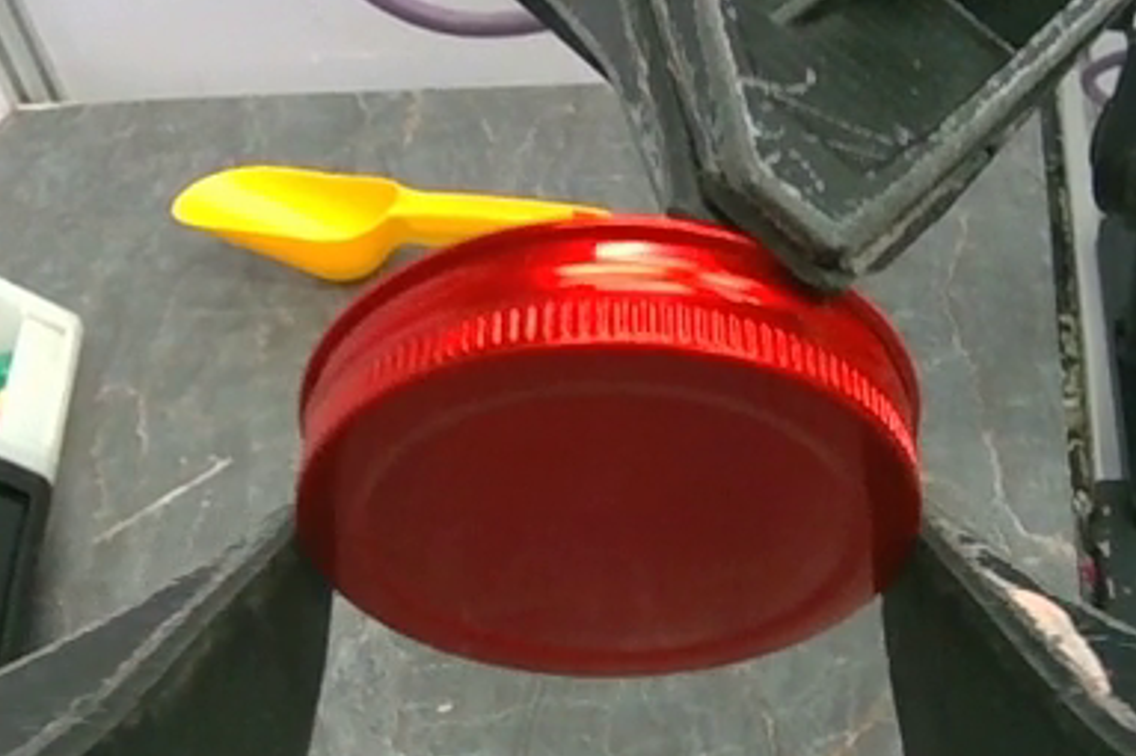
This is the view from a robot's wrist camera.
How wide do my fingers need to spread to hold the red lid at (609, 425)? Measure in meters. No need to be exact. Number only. 0.06
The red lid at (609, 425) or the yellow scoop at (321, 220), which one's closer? red lid
